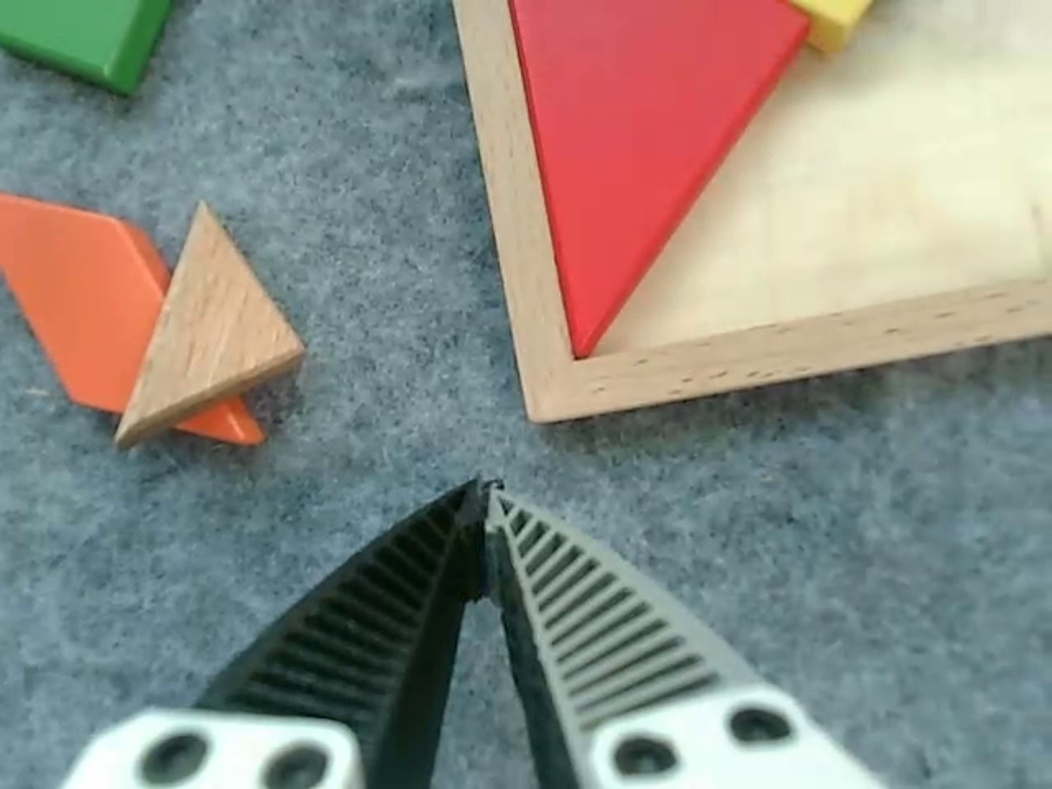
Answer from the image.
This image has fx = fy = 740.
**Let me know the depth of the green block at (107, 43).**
140 millimetres.

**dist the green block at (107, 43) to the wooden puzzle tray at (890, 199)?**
145 millimetres.

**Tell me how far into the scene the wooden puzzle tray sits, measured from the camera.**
127 millimetres.

